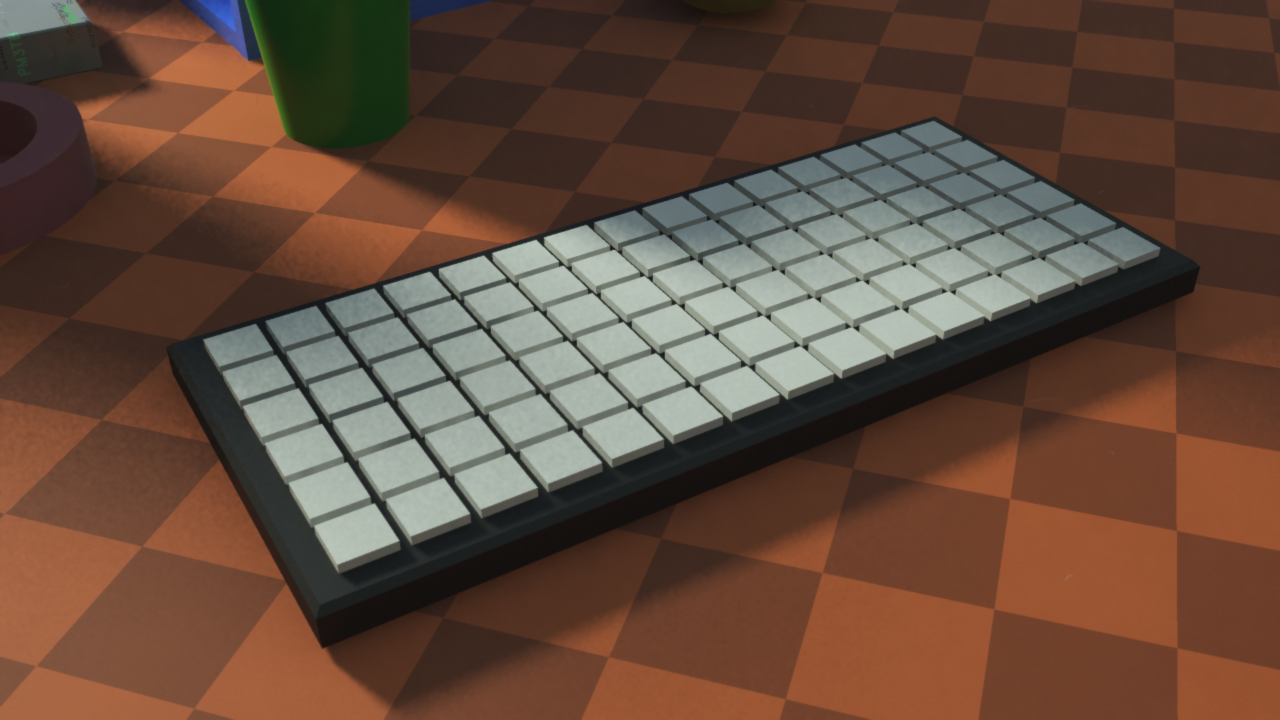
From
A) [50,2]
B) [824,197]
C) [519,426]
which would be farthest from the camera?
[50,2]

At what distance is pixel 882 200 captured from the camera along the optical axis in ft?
1.562

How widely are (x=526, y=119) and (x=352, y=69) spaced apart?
0.076 m

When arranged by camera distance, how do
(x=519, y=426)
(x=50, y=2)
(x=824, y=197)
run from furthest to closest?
(x=50, y=2) → (x=824, y=197) → (x=519, y=426)

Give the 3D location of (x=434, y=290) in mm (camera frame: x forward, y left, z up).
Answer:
(425, 64, 22)

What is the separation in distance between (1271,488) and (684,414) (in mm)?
162

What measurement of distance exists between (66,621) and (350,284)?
16.0cm

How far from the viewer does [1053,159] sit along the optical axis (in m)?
0.531

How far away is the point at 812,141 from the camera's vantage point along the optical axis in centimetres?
54.5

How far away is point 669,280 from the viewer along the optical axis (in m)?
0.429

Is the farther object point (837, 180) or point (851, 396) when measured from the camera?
point (837, 180)

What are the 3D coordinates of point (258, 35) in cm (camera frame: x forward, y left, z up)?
(52.4, 14.7, 12.5)

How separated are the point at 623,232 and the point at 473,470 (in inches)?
5.04

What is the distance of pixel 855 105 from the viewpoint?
1.877ft

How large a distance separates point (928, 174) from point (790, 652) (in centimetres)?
22.1

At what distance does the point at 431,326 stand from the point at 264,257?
0.323 ft

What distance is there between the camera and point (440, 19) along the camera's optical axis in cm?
65.3

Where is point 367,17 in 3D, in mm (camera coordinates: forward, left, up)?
(512, 102, 129)

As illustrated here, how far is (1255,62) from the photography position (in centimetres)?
60.6

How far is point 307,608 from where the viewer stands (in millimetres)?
325

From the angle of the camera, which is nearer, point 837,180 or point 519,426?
point 519,426

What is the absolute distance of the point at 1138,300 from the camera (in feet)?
1.425
